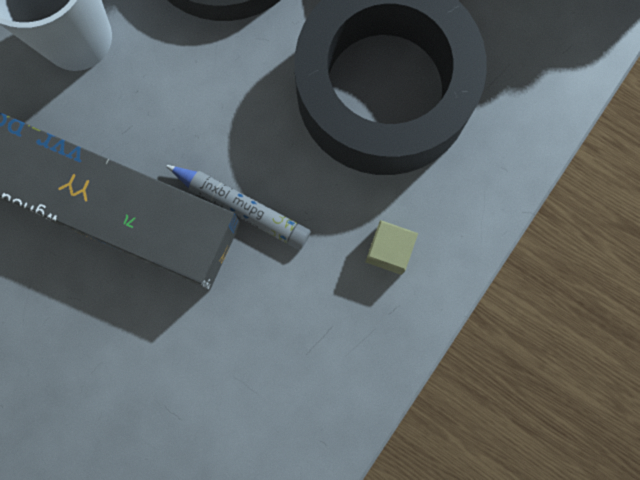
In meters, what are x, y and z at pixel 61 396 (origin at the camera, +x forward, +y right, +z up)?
(0.509, -0.161, -0.097)

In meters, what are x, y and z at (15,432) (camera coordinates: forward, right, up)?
(0.506, -0.188, -0.119)

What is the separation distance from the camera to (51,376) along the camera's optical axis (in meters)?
0.511

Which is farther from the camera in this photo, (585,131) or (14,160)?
(585,131)

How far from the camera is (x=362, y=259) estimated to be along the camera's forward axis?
0.522 m

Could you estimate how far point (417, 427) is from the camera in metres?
1.344

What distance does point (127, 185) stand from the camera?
0.491 meters

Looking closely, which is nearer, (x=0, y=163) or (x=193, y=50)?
(x=0, y=163)

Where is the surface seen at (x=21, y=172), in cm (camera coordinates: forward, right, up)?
(49.2, -18.0, 4.1)

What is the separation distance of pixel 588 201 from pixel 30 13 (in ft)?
3.587

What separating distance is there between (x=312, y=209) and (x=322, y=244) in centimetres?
2.4

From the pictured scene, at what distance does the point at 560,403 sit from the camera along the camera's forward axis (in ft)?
4.425

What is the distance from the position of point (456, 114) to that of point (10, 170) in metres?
0.270

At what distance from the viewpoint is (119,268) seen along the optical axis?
0.521m

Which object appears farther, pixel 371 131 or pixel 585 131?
pixel 585 131

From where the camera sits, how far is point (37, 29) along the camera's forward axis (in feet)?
1.488

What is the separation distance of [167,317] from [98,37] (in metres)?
0.181

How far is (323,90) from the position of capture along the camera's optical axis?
1.604ft

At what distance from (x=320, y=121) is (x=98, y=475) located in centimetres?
25.5

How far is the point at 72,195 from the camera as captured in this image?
49.0 cm

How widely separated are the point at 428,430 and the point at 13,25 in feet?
3.448
